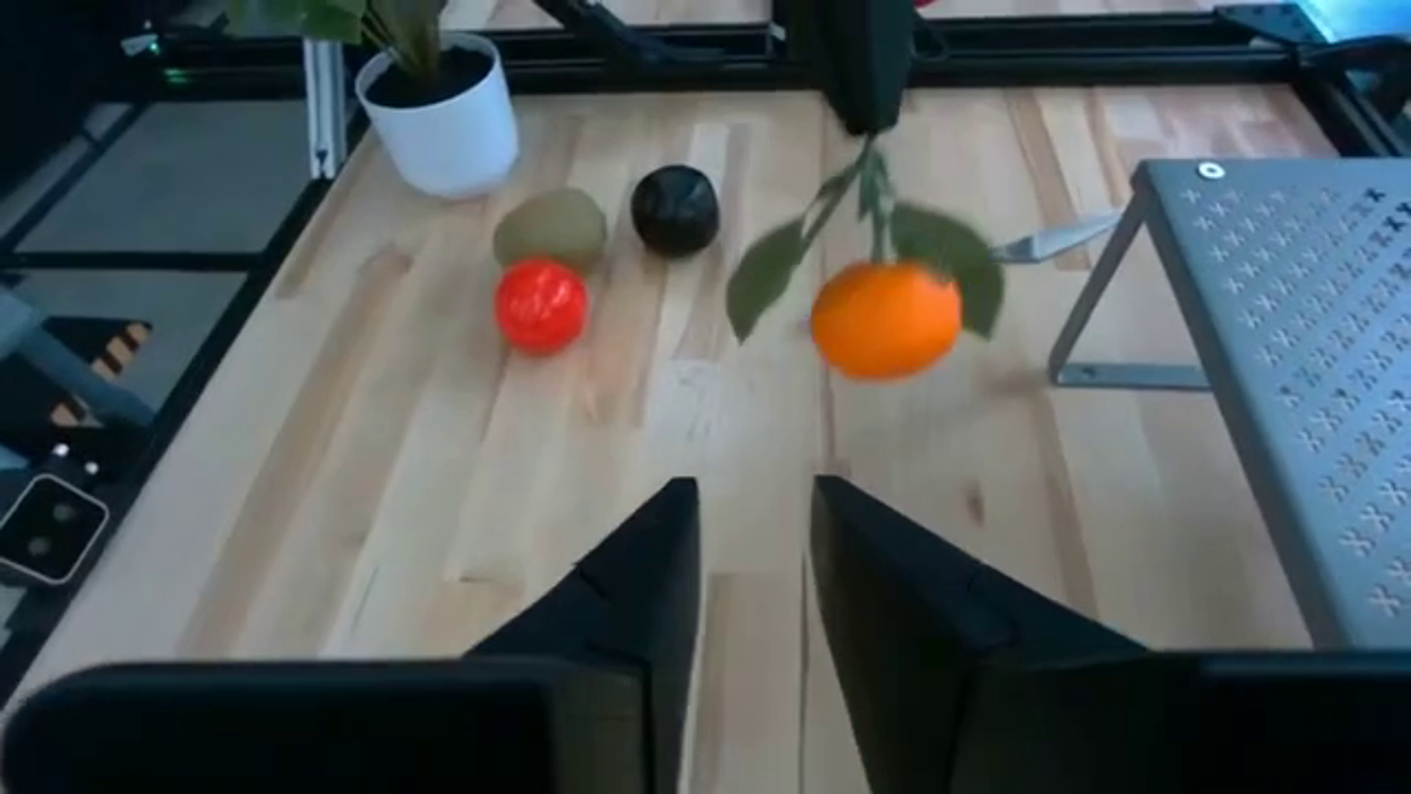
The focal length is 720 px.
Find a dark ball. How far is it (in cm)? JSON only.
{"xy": [673, 195], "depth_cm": 44.3}
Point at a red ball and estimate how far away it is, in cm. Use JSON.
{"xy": [541, 294], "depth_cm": 40.6}
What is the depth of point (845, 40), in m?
0.181
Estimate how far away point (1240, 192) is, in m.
0.273
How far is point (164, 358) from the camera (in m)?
0.451
